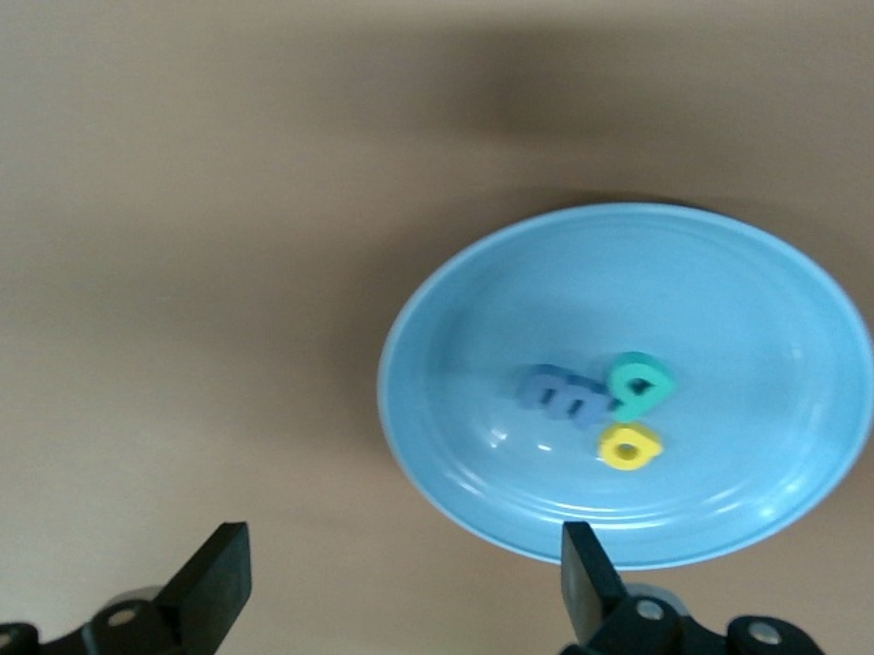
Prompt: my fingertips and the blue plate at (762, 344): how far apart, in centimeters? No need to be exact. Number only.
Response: 16

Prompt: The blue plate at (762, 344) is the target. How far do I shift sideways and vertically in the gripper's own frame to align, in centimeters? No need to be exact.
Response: right: 14, up: 5

